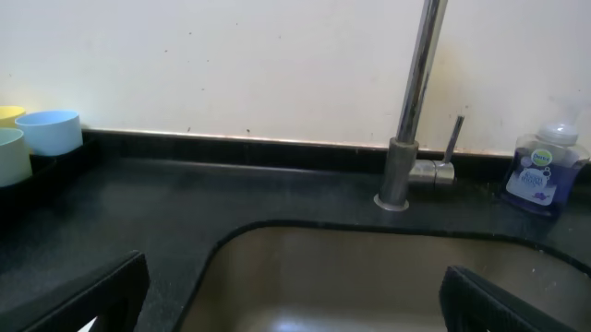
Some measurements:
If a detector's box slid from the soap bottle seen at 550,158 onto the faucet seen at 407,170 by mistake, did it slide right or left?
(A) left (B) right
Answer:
A
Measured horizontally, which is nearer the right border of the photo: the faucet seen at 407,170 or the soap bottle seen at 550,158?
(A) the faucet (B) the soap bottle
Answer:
B
